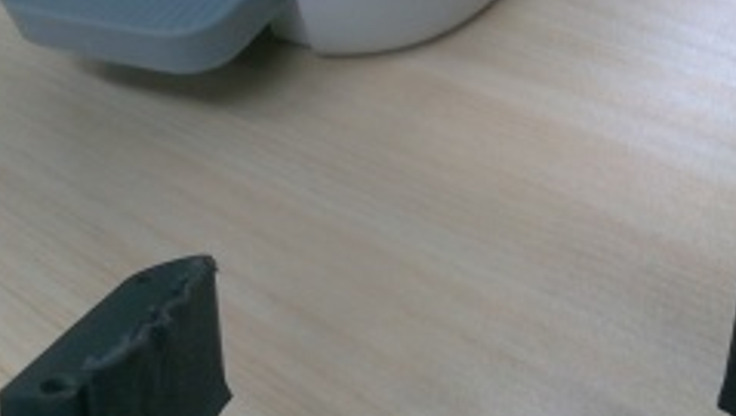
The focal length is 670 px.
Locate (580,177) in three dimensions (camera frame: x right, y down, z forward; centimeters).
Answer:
(5.1, -0.7, 15.7)

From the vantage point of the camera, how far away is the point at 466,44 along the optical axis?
19.3 cm

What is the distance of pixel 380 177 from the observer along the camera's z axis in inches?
6.46

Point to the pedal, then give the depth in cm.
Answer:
(143, 1), 16.8 cm

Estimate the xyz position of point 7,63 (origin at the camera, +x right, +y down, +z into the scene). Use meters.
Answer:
(-0.109, -0.044, 0.212)

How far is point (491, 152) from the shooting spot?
0.165 metres

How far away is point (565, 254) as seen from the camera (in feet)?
0.472

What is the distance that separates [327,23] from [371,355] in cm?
9.3

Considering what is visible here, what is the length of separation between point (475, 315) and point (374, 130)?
0.060m

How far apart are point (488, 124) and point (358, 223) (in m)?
0.044

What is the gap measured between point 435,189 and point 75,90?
0.365ft

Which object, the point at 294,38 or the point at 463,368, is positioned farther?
the point at 294,38

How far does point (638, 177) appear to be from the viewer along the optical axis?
155mm

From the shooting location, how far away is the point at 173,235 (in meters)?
0.160

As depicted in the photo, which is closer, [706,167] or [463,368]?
[463,368]

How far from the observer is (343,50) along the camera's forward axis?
0.632 ft

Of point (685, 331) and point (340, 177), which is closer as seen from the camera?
point (685, 331)

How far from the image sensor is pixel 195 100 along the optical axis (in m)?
0.191
